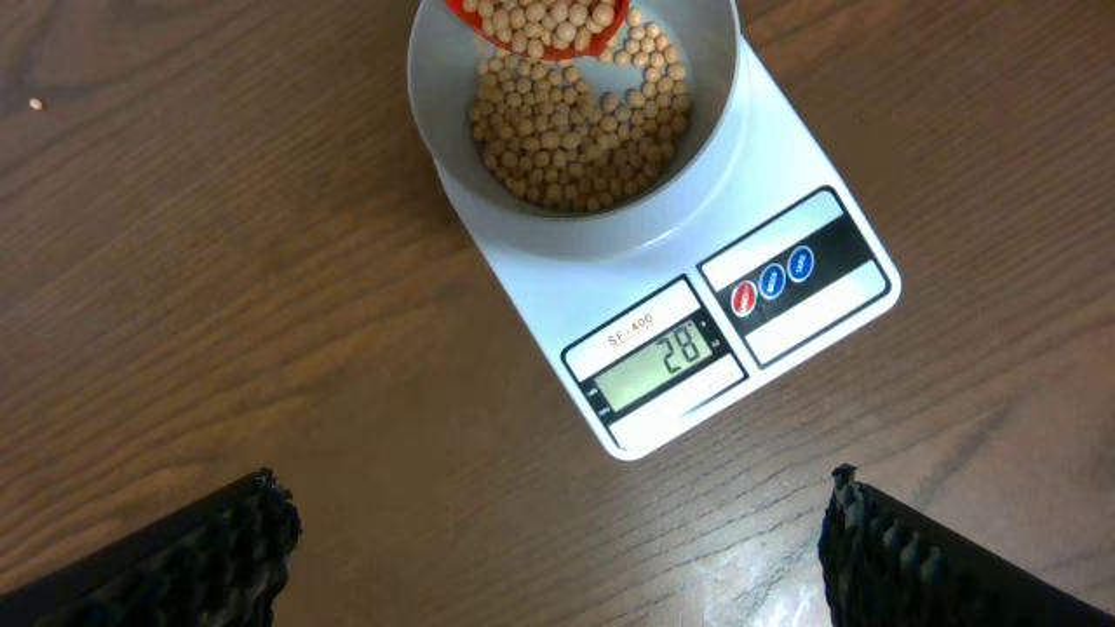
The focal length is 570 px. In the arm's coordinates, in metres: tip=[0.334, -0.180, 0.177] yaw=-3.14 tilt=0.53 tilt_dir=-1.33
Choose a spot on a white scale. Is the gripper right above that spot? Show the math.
White scale: pixel (671, 323)
Going straight down, the gripper lands at: (607, 410)
Gap right in the image ≈ 0.028 m
Gap up in the image ≈ 0.040 m
Image right, in the arm's axes = (cos(yaw), sin(yaw)) = (cos(-3.14), sin(-3.14)) = (-1.000, -0.002)
Image up, in the arm's axes = (-sin(yaw), cos(yaw)) = (0.002, -1.000)
Move = gap right * image right + gap up * image up = 0.028 * (-1.000, -0.002) + 0.040 * (0.002, -1.000) = (-0.028, -0.040) m
Target = tip + move = (0.334, -0.180) + (-0.028, -0.040) = (0.306, -0.220) m
Length of the move = sqrt((-0.028)^2 + (-0.040)^2) = 0.049 m
Lined up (within 0.02 m)? 0.049 >= 0.02, so no
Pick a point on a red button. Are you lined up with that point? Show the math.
Red button: pixel (744, 295)
Going straight down, the gripper lands at: (607, 410)
Gap right in the image ≈ 0.060 m
Gap up in the image ≈ 0.053 m
Image right, in the arm's axes = (cos(yaw), sin(yaw)) = (cos(-3.14), sin(-3.14)) = (-1.000, -0.002)
Image up, in the arm's axes = (-sin(yaw), cos(yaw)) = (0.002, -1.000)
Move = gap right * image right + gap up * image up = 0.060 * (-1.000, -0.002) + 0.053 * (0.002, -1.000) = (-0.060, -0.053) m
Target = tip + move = (0.334, -0.180) + (-0.060, -0.053) = (0.274, -0.233) m
Length of the move = sqrt((-0.060)^2 + (-0.053)^2) = 0.080 m
Lined up (within 0.02 m)? 0.080 >= 0.02, so no
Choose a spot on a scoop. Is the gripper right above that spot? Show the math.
Scoop: pixel (554, 54)
Going straight down, the gripper lands at: (607, 410)
Gap right in the image ≈ -0.014 m
Gap up in the image ≈ 0.123 m
Image right, in the arm's axes = (cos(yaw), sin(yaw)) = (cos(-3.14), sin(-3.14)) = (-1.000, -0.002)
Image up, in the arm's axes = (-sin(yaw), cos(yaw)) = (0.002, -1.000)
Move = gap right * image right + gap up * image up = -0.014 * (-1.000, -0.002) + 0.123 * (0.002, -1.000) = (0.014, -0.123) m
Target = tip + move = (0.334, -0.180) + (0.014, -0.123) = (0.348, -0.303) m
Length of the move = sqrt(0.014^2 + (-0.123)^2) = 0.124 m
Lined up (within 0.02 m)? 0.124 >= 0.02, so no
